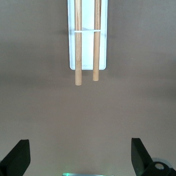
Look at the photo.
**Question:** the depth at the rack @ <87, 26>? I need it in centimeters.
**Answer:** 45.6 cm.

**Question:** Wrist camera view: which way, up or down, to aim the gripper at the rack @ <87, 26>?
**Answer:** Up.

